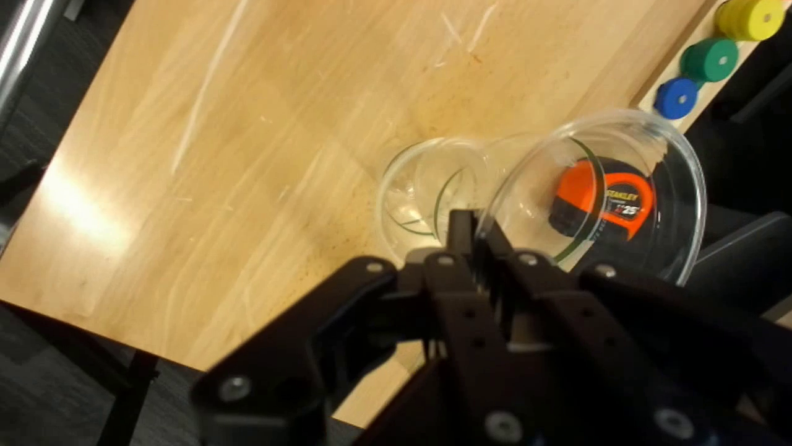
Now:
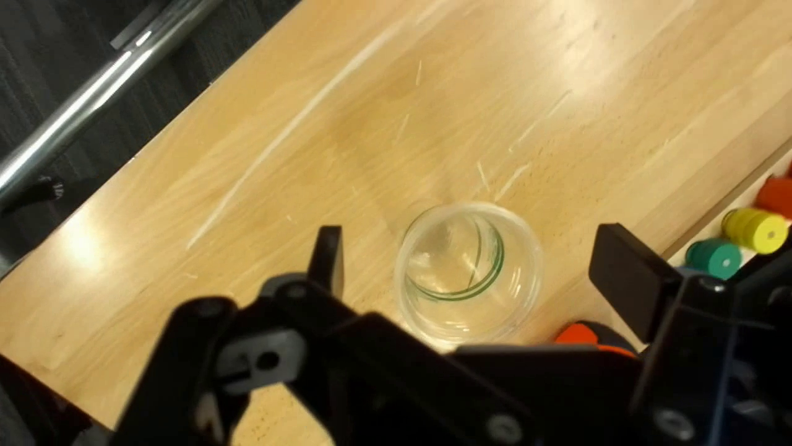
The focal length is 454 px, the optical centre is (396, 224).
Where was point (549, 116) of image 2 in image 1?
out of view
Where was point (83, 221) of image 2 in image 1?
[62, 167]
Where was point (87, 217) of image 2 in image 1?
[64, 162]
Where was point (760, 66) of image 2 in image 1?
out of view
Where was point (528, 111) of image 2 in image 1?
out of view
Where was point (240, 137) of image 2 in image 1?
[187, 43]
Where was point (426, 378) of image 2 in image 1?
on the gripper
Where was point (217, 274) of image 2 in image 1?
[210, 191]
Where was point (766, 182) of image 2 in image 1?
out of view
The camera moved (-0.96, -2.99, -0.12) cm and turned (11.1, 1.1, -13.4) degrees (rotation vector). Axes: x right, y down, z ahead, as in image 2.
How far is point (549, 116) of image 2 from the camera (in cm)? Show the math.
Same point in image 1: out of view, so can't triangulate
Depth by eye: about 36.5 cm
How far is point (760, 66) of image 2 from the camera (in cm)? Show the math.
Same point in image 1: out of view, so can't triangulate
Depth by eye: about 38.5 cm
